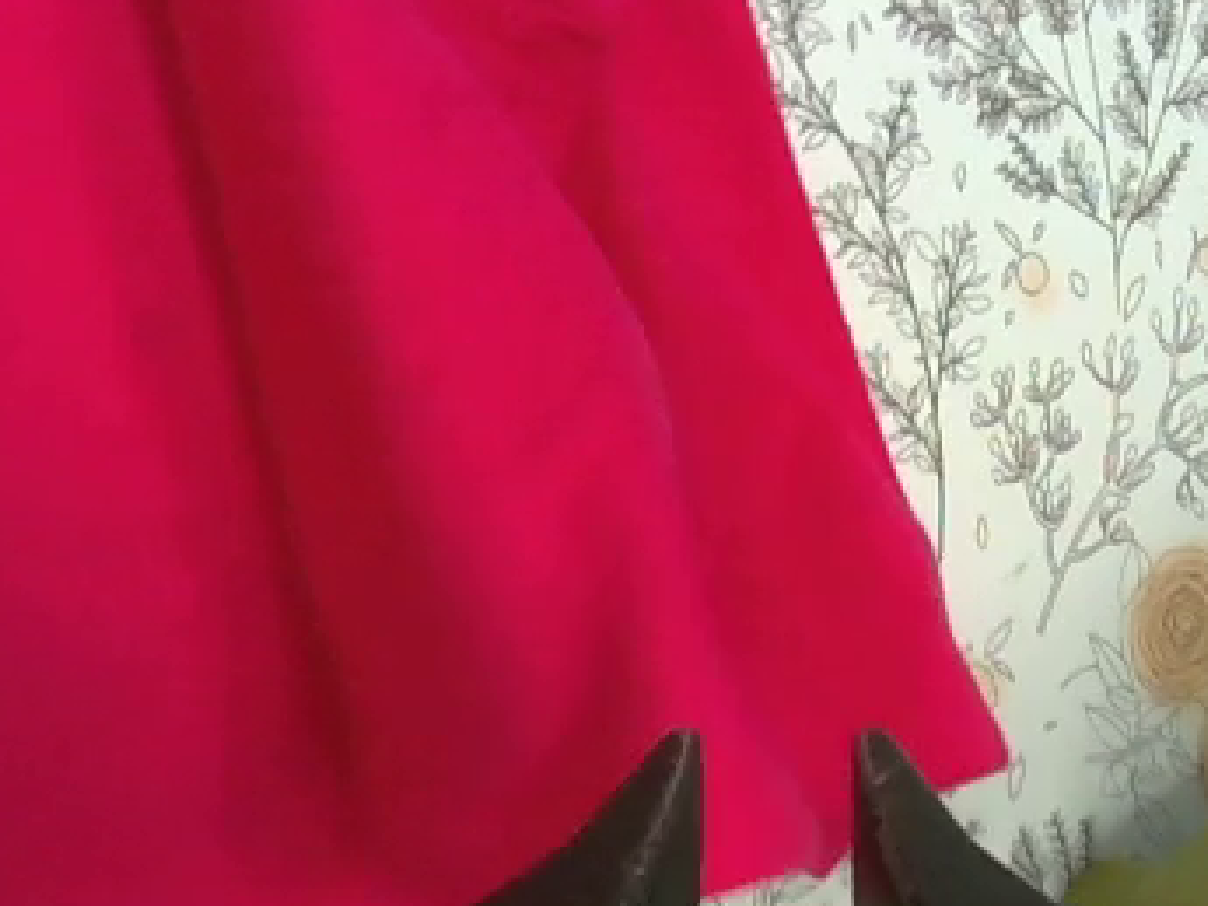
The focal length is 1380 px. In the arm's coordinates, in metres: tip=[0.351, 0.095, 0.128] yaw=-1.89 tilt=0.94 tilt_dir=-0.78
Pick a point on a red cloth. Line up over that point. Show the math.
Red cloth: pixel (267, 407)
Going straight down, the gripper lands at: (502, 669)
Gap right in the picture ≈ -0.032 m
Gap up in the picture ≈ 0.043 m
Picture right, in the arm's axes = (cos(yaw), sin(yaw)) = (cos(-1.89), sin(-1.89)) = (-0.314, -0.949)
Picture up, in the arm's axes = (-sin(yaw), cos(yaw)) = (0.949, -0.314)
Move = gap right × picture right + gap up × picture up = -0.032 × (-0.314, -0.949) + 0.043 × (0.949, -0.314) = (0.051, 0.017) m
New position = tip + move = (0.351, 0.095) + (0.051, 0.017) = (0.402, 0.112) m
Distance to move = √(0.051² + 0.017²) = 0.054 m
Lined up to begin with (within 0.02 m)? 0.054 ≥ 0.02, so no
